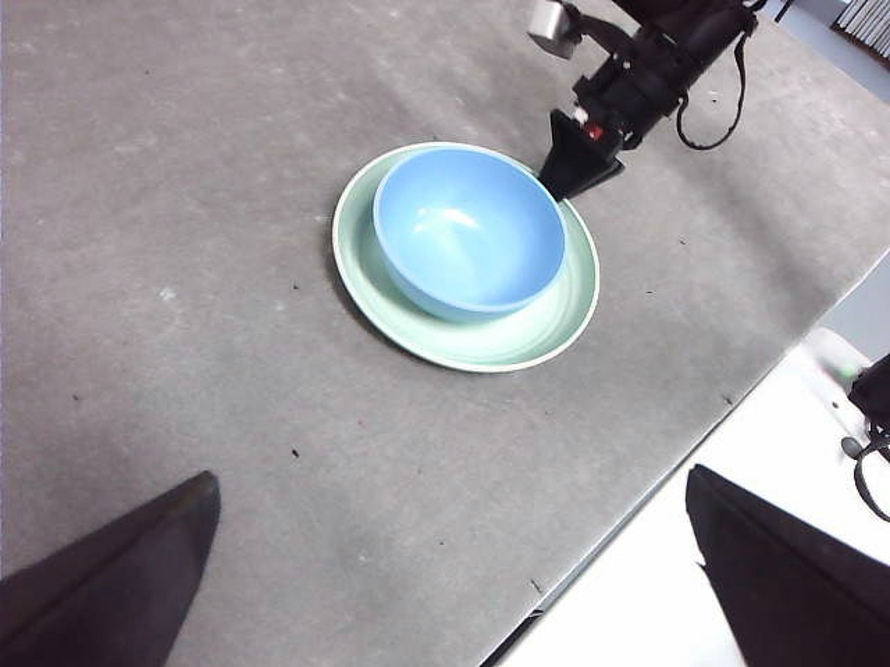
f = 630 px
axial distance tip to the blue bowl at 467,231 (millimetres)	391
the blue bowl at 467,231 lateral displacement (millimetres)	9 right
